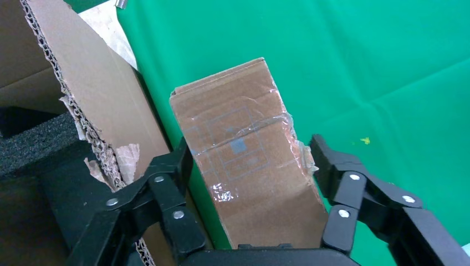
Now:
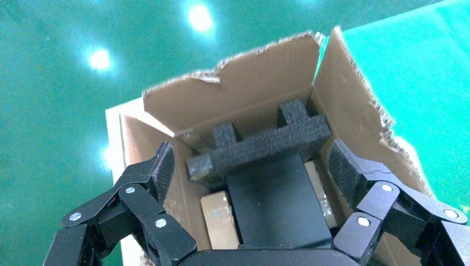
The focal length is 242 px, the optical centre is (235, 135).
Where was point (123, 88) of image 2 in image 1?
out of view
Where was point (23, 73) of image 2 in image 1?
out of view
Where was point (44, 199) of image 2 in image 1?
out of view
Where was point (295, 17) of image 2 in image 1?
out of view
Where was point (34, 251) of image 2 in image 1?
out of view
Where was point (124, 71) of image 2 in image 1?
out of view
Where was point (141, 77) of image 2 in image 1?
out of view
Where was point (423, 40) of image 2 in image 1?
out of view
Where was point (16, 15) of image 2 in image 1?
out of view
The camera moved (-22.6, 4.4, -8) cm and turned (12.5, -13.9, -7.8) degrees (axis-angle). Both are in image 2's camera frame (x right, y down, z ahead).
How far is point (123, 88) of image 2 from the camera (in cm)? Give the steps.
Match in image 1: out of view, so can't triangulate
Depth by eye ≈ 54.5 cm
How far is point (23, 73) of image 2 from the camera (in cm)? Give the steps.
Match in image 1: out of view, so can't triangulate
Depth by eye ≈ 59.8 cm
